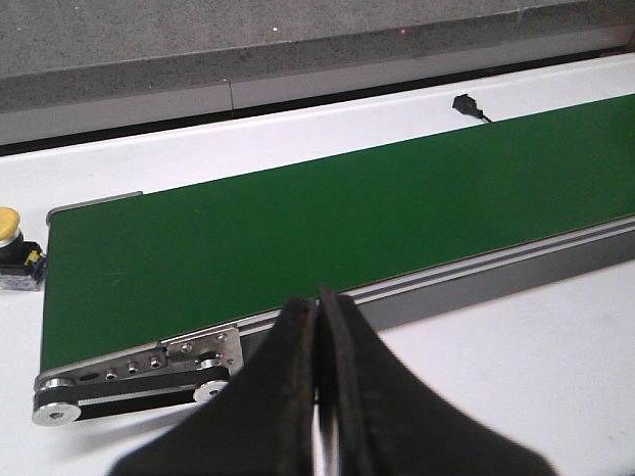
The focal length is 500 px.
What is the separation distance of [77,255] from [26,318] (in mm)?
96

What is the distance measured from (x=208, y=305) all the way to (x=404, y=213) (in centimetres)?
17.6

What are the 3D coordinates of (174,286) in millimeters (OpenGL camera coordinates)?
(-106, -36, -372)

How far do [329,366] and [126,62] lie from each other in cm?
52.1

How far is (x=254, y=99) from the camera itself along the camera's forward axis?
2.026 feet

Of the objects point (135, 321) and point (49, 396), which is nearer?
point (49, 396)

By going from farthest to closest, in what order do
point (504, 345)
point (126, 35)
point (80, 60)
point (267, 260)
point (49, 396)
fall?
1. point (126, 35)
2. point (80, 60)
3. point (504, 345)
4. point (267, 260)
5. point (49, 396)

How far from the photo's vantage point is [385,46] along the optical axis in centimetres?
60.2

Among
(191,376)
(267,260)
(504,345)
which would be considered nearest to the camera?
(191,376)

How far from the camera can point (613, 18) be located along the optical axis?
66.8 centimetres

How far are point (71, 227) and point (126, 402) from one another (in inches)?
6.05

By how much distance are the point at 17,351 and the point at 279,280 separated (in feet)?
0.74

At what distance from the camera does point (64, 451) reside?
363 mm

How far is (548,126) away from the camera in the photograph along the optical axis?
498 mm

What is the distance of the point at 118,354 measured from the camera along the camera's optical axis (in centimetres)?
33.4

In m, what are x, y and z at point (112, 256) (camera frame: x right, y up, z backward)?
(-0.158, -0.014, -0.390)

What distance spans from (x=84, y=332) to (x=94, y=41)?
1.211ft

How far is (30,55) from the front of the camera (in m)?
0.54

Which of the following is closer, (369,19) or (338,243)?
(338,243)

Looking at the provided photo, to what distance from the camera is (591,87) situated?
671 mm

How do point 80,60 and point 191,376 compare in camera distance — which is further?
point 80,60

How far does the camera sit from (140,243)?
39.9 centimetres

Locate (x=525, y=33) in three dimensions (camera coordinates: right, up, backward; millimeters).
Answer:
(269, 265, -643)
